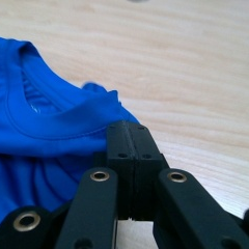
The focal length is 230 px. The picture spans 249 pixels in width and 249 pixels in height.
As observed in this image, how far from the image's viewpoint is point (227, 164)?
0.646 ft

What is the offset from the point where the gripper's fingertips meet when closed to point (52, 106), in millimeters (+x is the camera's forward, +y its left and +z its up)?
(65, 57, 23)

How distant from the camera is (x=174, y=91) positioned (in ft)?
0.817

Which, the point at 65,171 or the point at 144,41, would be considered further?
the point at 144,41

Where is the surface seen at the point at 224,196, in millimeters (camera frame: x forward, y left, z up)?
(179, -76, -55)

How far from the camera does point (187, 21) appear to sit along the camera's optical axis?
1.165 ft

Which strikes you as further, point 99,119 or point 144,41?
point 144,41

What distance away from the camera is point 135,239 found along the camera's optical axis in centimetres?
15.4

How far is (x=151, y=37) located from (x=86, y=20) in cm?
10.6

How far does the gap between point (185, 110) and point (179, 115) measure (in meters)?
0.010

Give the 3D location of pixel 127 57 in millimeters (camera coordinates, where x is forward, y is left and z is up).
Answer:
(284, -3, 84)

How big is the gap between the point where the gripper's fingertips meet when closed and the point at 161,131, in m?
0.107

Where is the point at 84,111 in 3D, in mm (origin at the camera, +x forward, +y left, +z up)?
(151, 27, 9)

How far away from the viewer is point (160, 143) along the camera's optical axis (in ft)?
0.670

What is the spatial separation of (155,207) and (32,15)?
0.368m

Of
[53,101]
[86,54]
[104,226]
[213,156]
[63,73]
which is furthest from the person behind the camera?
[86,54]

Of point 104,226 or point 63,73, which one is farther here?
point 63,73

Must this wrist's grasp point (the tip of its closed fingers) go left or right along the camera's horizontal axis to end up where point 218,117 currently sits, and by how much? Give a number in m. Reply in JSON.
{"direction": "right", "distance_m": 0.093}

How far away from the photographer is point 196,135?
21.4 cm

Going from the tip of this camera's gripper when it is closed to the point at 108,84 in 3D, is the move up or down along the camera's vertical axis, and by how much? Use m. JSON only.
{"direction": "up", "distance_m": 0.053}

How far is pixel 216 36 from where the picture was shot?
329mm

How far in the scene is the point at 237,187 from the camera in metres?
0.184

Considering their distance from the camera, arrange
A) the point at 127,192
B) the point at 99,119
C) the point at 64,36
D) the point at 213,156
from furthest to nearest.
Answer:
the point at 64,36, the point at 213,156, the point at 99,119, the point at 127,192

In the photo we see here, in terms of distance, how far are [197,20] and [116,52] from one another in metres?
0.156

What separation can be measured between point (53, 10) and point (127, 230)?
0.346 meters

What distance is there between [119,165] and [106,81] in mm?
186

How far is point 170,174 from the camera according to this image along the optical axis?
0.074 metres
